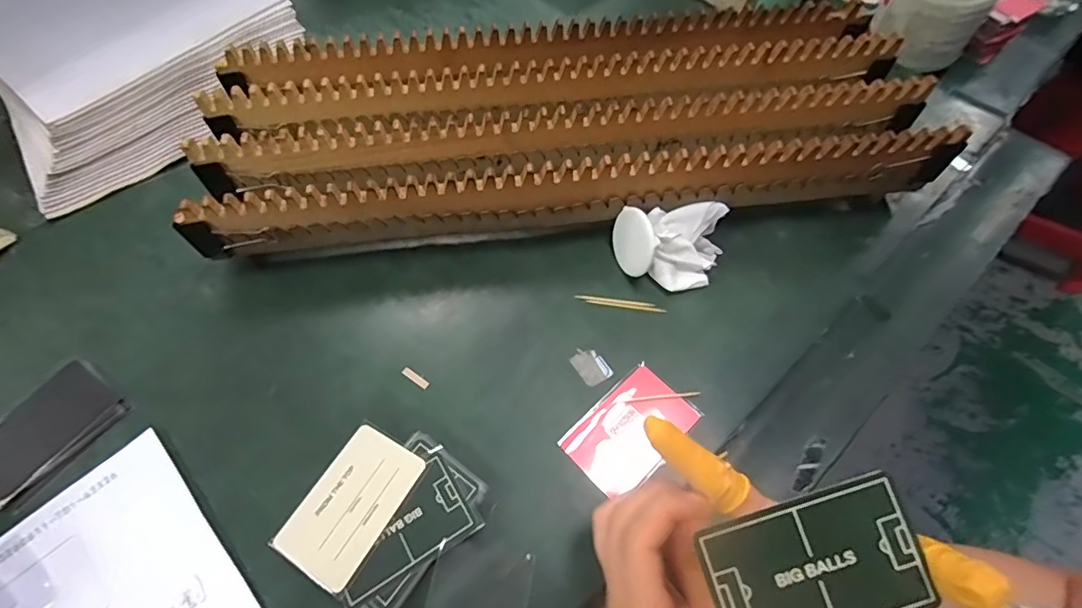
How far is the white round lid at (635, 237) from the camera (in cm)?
40.0
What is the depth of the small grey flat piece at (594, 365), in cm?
37.6
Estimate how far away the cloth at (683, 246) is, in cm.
40.7
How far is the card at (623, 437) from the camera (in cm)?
35.3
